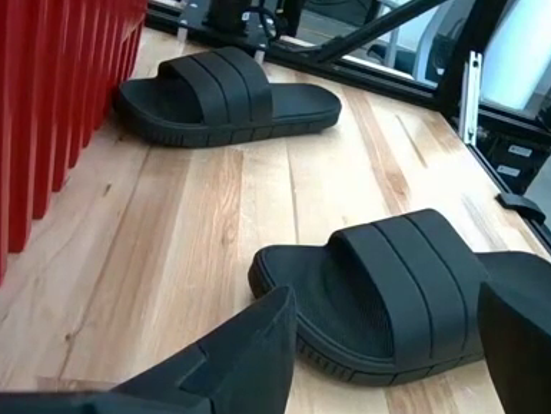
Q: in the picture how much farther away the surface at (x=301, y=59) is than the surface at (x=46, y=208)
No need to be exact.
A: 411 millimetres
Q: Find the distance between the surface at (x=221, y=119) and the camera. No need to be exact.
A: 423 millimetres
Q: How far is the surface at (x=7, y=300) from the surface at (x=288, y=413)? No need to be exact.
A: 153 millimetres
